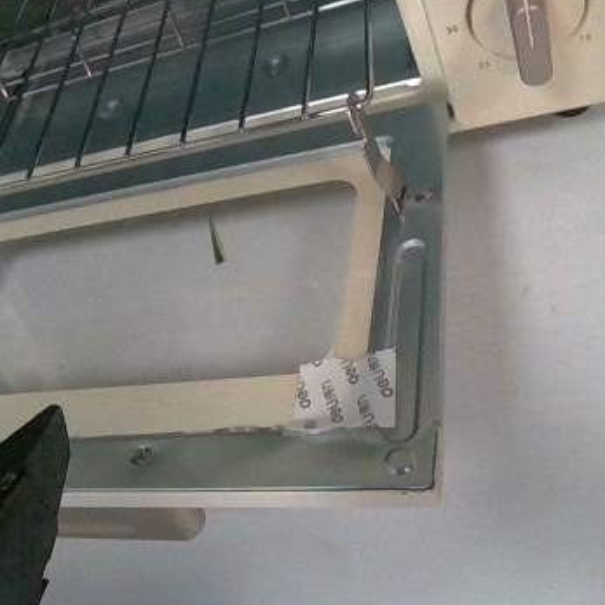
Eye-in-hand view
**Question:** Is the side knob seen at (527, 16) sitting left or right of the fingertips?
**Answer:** right

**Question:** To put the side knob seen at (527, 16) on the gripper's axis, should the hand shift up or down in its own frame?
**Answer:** up

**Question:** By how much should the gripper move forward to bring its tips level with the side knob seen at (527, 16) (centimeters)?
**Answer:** 14.4

